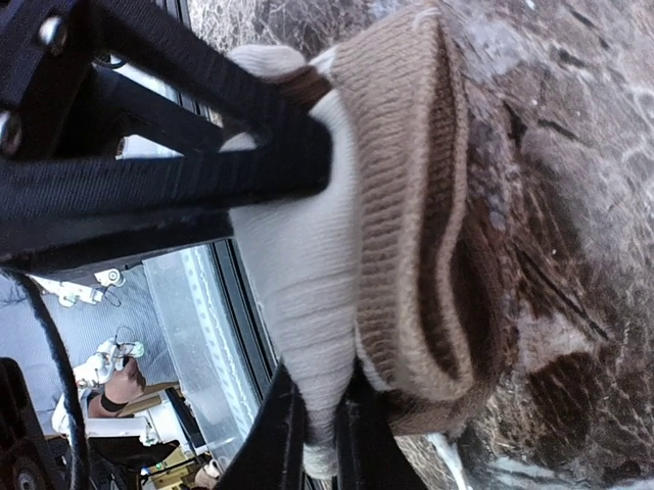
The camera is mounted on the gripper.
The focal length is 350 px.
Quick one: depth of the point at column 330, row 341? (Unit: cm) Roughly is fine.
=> 7 cm
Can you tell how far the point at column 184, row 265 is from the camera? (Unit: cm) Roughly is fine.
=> 26 cm
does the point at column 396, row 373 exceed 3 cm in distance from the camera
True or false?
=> true
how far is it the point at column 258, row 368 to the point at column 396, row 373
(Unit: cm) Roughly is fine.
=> 14 cm
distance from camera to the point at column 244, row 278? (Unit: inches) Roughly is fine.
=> 7 in
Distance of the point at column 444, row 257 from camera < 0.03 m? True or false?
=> false
